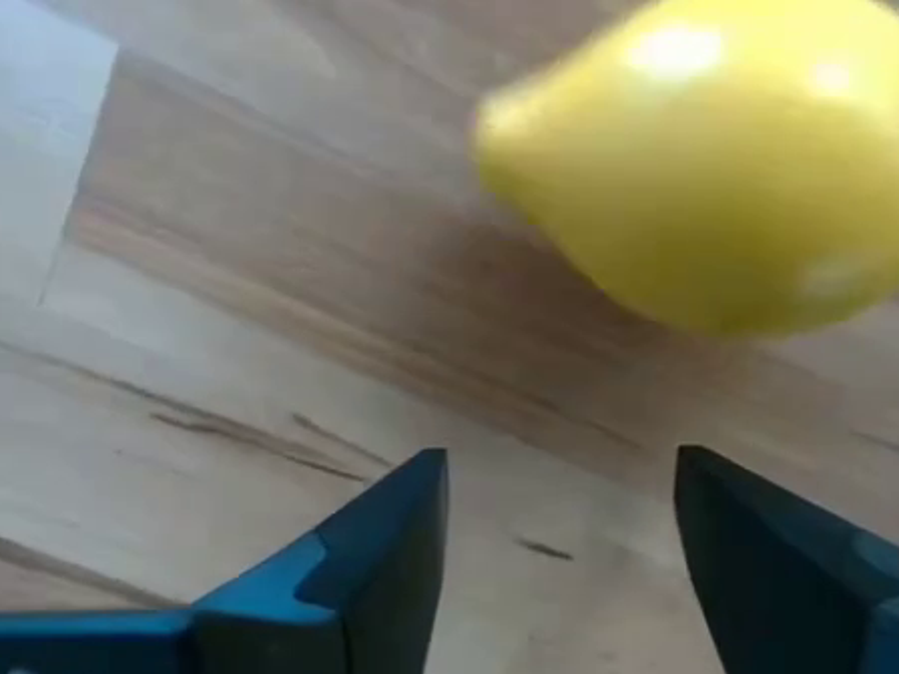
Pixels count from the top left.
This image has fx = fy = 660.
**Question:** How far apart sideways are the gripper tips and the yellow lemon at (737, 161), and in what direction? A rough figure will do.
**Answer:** 15 millimeters to the right

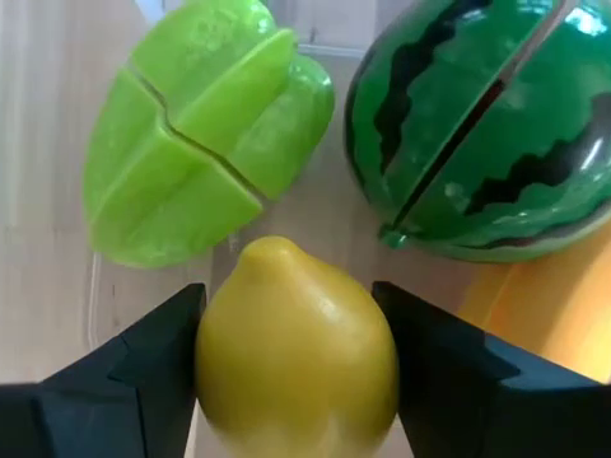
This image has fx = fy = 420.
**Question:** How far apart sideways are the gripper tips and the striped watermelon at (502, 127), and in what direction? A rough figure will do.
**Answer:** 37 millimeters to the right

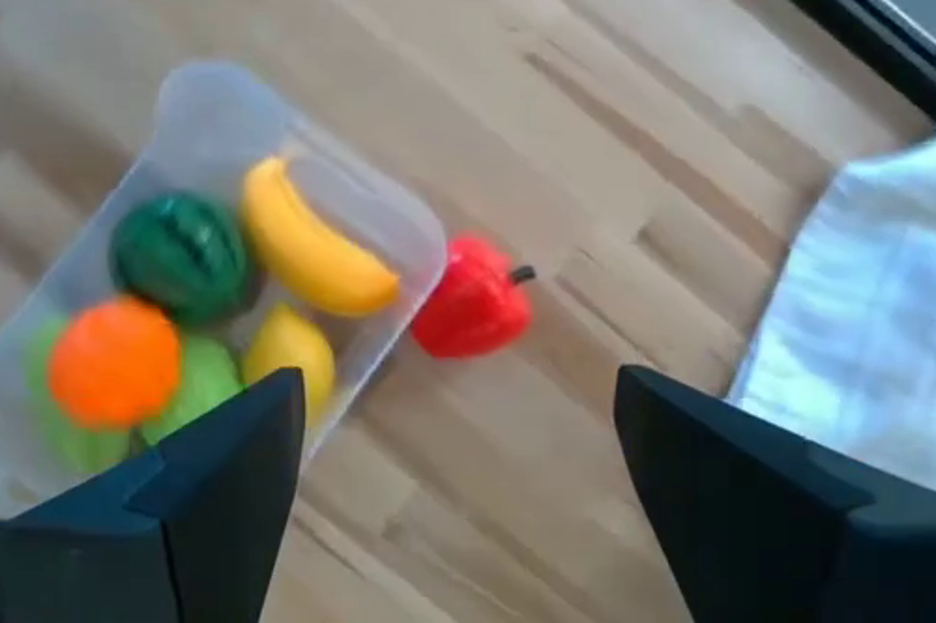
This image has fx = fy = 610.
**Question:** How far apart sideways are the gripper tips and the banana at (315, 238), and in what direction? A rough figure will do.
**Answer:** 56 millimeters to the left

